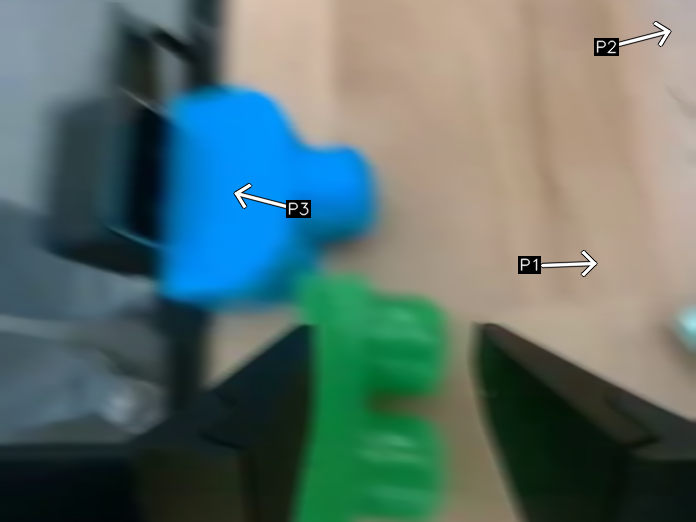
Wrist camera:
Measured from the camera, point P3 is 5.5 inches away.
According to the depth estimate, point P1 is 5.6 inches from the camera.
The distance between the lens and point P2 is 6.0 inches.
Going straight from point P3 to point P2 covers 5.5 inches.
